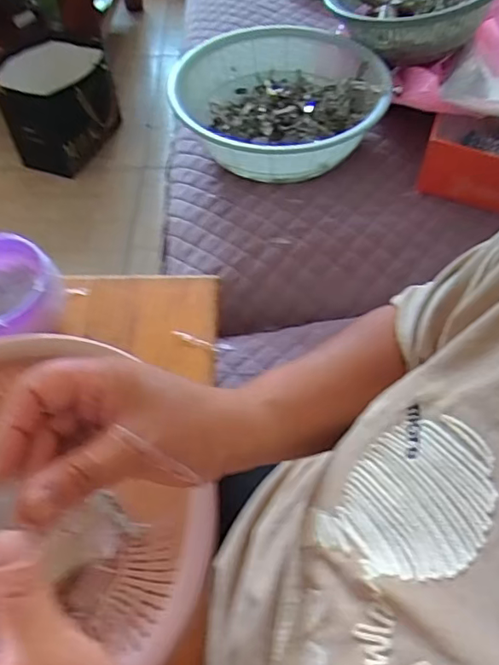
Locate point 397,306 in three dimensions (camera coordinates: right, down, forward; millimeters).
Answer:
(119, -21, 430)

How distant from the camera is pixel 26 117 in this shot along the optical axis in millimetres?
1360

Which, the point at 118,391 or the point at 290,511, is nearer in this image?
the point at 118,391

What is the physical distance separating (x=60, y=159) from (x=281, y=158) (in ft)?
3.133

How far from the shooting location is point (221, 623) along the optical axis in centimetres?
43.4

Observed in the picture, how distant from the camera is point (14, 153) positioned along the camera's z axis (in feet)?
4.895

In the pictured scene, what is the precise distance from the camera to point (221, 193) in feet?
2.715

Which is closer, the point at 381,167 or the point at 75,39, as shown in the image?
the point at 381,167

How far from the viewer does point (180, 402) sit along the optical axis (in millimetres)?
292

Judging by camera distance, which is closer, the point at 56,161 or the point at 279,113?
the point at 279,113

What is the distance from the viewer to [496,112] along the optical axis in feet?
2.428

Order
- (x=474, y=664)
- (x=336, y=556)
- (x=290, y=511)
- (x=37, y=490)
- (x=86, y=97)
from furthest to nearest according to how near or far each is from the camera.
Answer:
(x=86, y=97) > (x=290, y=511) > (x=336, y=556) > (x=37, y=490) > (x=474, y=664)

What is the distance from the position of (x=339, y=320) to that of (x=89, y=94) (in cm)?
101.4

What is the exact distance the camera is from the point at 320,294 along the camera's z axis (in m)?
0.746

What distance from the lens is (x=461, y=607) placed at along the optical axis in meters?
0.224

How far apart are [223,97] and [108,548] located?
0.724 metres

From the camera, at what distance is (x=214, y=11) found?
3.749ft

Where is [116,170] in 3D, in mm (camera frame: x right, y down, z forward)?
(-368, -448, 1489)

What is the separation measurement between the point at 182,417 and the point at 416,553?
132 millimetres

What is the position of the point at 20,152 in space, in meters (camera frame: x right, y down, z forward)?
(-0.622, -0.491, 1.468)

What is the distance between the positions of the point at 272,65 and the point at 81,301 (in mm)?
549

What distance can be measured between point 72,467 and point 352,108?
0.714m

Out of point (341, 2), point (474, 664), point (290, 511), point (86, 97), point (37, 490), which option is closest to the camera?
point (474, 664)
